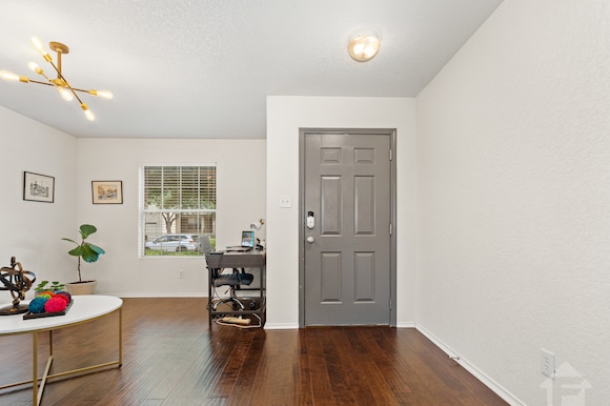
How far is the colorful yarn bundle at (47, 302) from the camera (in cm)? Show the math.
Edge pixels: (28, 304), (72, 301)
Physical size ≈ 27.1 cm
Size in the image = √((72 − 28)² + (304 − 301)²) = 44 px
Focal length ≈ 310 px
Depth = focal length × physical size / size in the image = 310 × 27.1 / 44 = 190.9 cm
